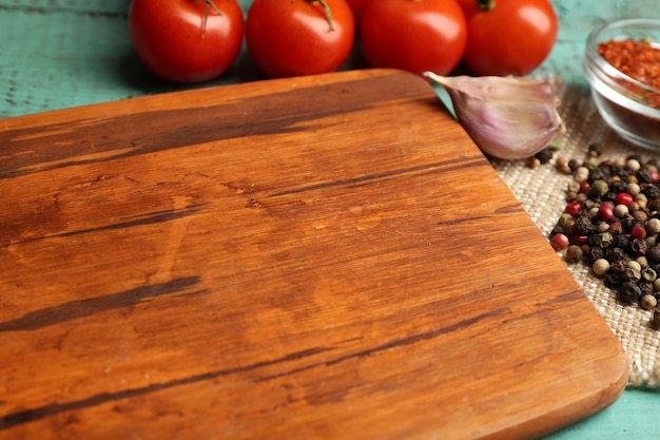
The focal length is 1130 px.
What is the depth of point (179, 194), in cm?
24.4
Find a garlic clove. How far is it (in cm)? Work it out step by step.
Pixel: (505, 113)
Edge pixels: (424, 75), (563, 133)
Size in the image = sqrt((563 - 424)**2 + (133 - 75)**2) = 151 px
Actual size ~ 3.6 cm
Depth = focal length * actual size / size in the image = 1130 * 3.6 / 151 = 26.9 cm
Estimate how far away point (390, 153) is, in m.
0.259
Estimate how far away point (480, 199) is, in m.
0.250
